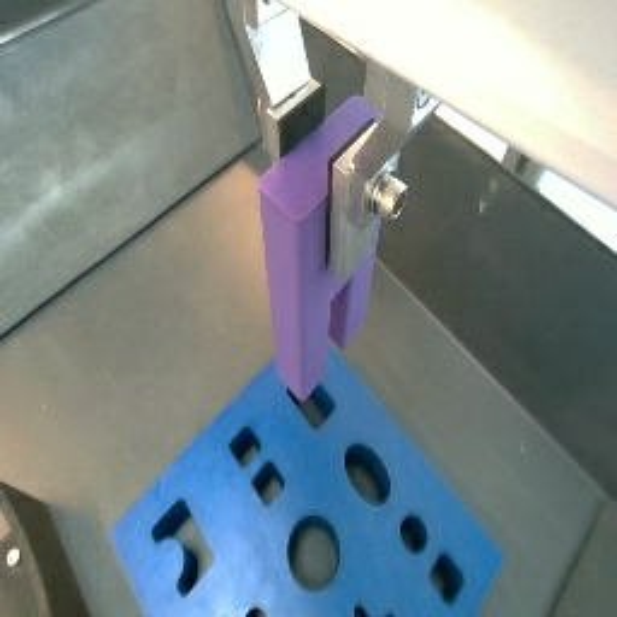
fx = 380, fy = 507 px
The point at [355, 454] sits thirty-six centimetres from the camera.
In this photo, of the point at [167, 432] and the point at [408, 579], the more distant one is the point at [167, 432].
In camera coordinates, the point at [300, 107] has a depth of thirteen centimetres.
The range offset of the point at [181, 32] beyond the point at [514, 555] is fifteen centimetres.
